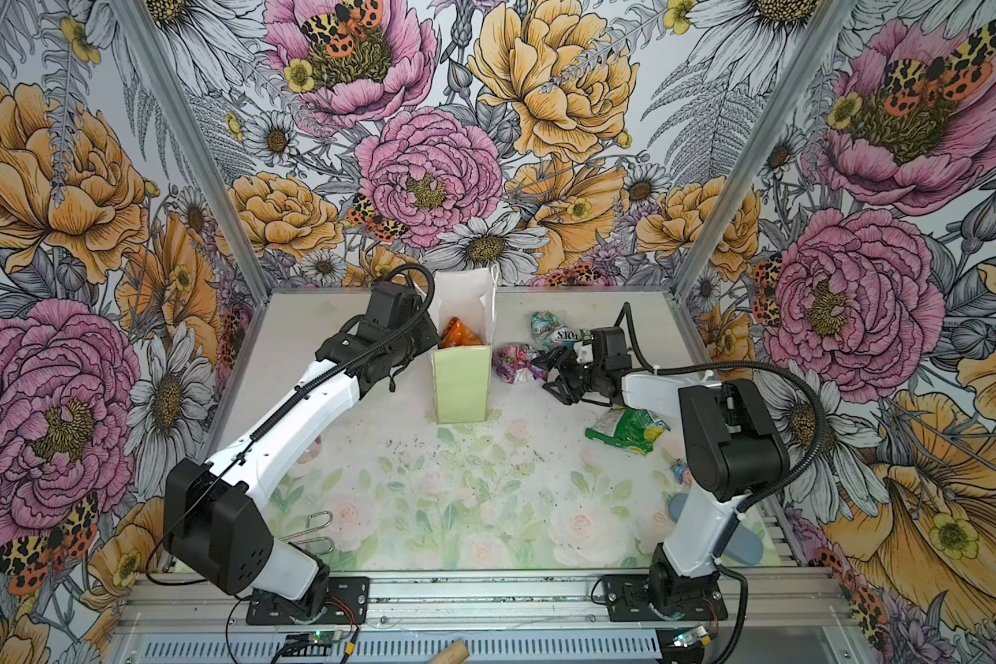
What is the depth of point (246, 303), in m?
1.20
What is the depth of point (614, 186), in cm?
103.0
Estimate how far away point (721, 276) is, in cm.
110.3
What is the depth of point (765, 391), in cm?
95.2
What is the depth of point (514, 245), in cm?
116.2
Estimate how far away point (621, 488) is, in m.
0.89
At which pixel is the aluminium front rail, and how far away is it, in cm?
(537, 603), 76.9 cm
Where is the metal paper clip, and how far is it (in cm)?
(297, 536), 82.6 cm
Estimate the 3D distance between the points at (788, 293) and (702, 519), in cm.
56.4
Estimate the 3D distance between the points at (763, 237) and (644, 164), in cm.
30.2
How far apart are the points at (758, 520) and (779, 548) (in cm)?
5.3
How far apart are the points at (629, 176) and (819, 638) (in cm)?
94.4
